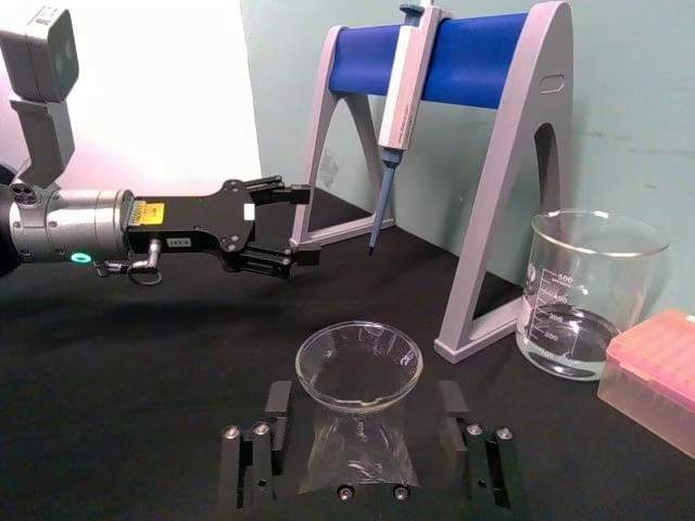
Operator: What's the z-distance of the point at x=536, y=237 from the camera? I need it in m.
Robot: 0.330 metres
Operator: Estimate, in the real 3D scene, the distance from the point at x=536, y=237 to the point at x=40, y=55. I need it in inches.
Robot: 13.4 inches
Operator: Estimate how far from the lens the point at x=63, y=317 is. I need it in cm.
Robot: 44.6 centimetres
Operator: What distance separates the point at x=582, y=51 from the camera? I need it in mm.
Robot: 362 millimetres
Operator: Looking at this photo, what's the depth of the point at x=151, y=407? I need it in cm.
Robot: 32.9 centimetres
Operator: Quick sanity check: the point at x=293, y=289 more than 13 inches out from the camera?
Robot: yep
